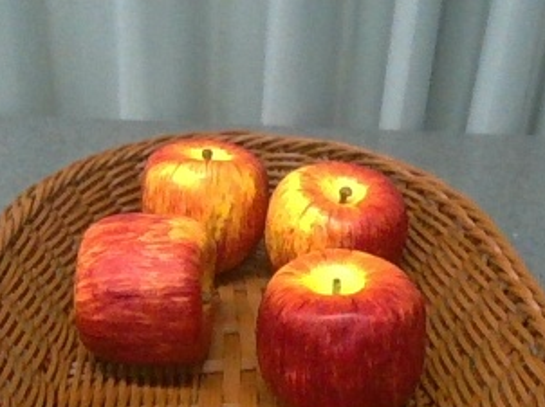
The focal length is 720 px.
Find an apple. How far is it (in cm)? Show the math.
Location: (341, 339)
Endpoints: (257, 339), (426, 339)
Apparent span = 426 - 257 = 169 px
True span ≈ 6.5 cm
Distance = focal length × true span / apparent span = 720 × 6.5 / 169 = 27.7 cm
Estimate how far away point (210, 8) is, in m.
0.659
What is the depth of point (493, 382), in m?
0.279
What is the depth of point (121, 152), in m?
0.423
